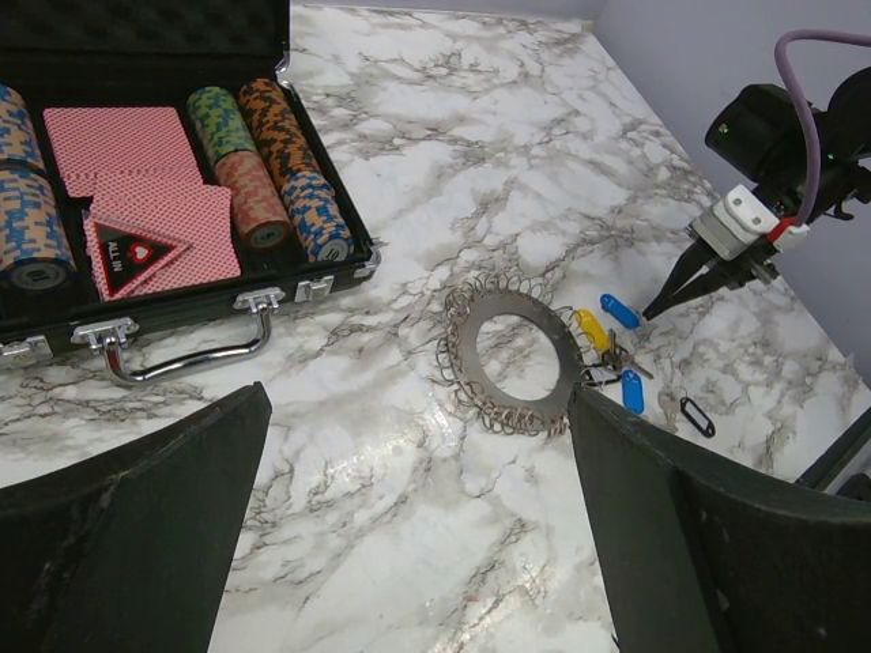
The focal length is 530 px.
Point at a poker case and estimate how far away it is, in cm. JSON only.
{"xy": [71, 53], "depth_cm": 39.3}
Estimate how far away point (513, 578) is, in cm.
38.2
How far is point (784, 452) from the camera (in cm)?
56.3
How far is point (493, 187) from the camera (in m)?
0.578
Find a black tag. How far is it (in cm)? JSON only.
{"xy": [128, 252], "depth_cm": 35.9}
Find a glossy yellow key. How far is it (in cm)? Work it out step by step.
Location: (585, 319)
Opposite edges: (580, 310), (606, 350)
Span in the image = sqrt((606 - 580)^2 + (350 - 310)^2) = 48 px
Physical span ≈ 4.7 cm
Depth = focal length * physical span / span in the image = 530 * 4.7 / 48 = 51.9 cm
